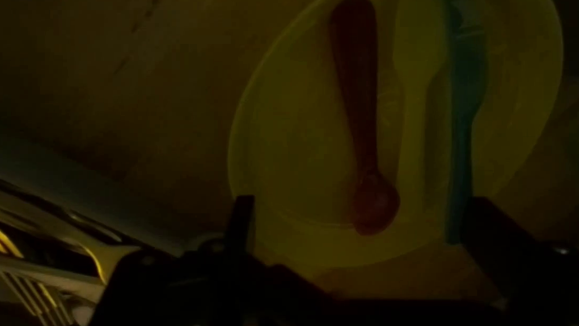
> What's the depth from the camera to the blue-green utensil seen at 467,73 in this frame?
19.9 centimetres
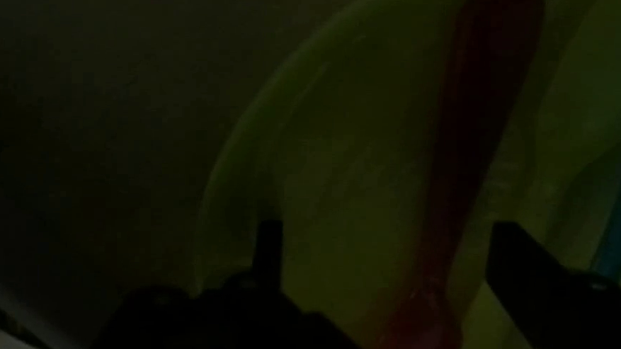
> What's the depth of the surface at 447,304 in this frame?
18.2 centimetres
